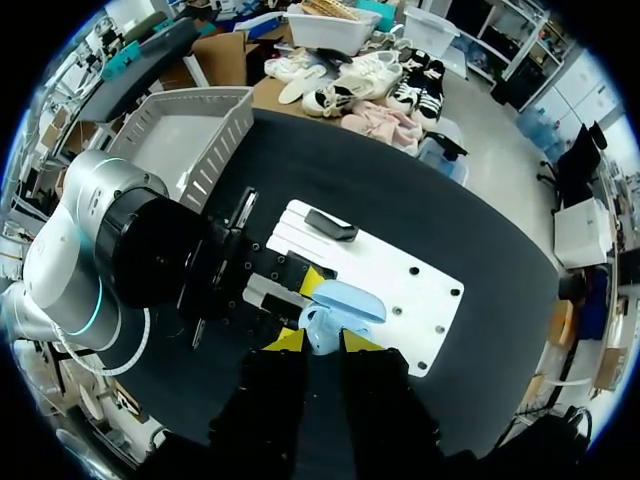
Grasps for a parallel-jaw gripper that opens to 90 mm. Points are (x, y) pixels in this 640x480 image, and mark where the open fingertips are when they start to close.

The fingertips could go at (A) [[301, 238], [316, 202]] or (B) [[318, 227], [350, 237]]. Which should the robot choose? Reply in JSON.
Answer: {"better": "A", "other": "too_narrow"}

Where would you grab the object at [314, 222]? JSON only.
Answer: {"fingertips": [[322, 243], [337, 216]]}

